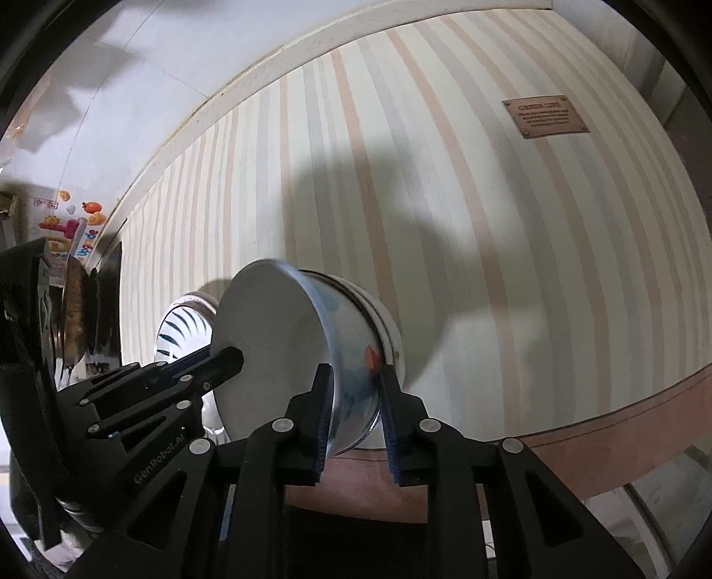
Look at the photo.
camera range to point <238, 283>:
15 cm
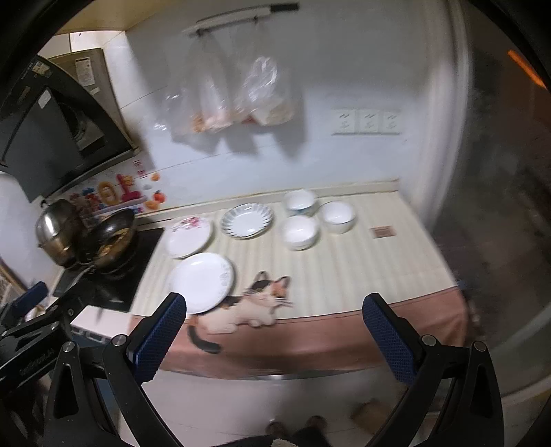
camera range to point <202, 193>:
83 cm
